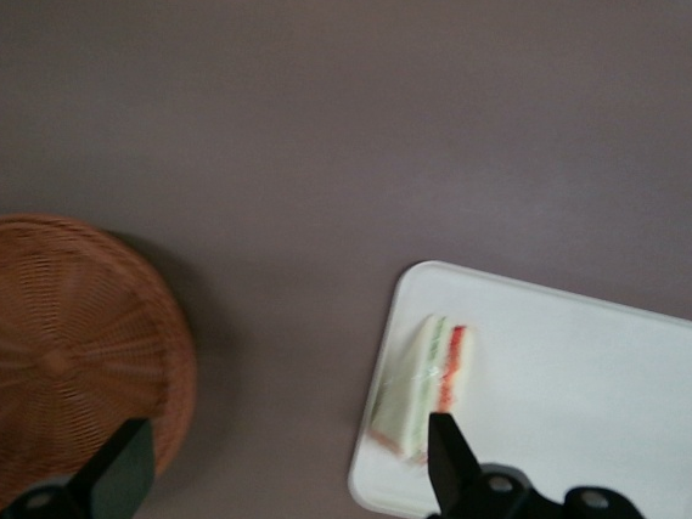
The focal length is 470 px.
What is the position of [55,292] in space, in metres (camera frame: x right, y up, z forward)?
(-0.288, -0.033, 0.471)

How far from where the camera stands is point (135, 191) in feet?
1.550

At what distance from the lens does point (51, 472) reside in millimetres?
472

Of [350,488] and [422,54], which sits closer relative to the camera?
[422,54]

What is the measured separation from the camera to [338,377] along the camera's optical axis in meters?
0.482

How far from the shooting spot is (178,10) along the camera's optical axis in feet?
1.501

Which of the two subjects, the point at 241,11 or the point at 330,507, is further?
the point at 330,507

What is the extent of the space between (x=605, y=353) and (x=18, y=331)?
0.590m

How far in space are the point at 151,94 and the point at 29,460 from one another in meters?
0.384

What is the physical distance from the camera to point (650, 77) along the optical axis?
0.449 metres

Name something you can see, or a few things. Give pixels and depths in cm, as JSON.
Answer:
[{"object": "basket", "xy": [61, 353], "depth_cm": 47.6}, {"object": "sandwich", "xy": [421, 385], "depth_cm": 47.1}]

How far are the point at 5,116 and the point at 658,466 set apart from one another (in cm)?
74.8

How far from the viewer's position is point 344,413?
1.591 feet

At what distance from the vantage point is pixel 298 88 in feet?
1.508

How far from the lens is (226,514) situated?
49.7 centimetres

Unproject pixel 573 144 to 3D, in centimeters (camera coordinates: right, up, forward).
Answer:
(22.3, 11.3, 45.6)

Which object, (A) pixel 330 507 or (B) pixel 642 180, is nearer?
(B) pixel 642 180

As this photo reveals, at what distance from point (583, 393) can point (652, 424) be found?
8.0cm
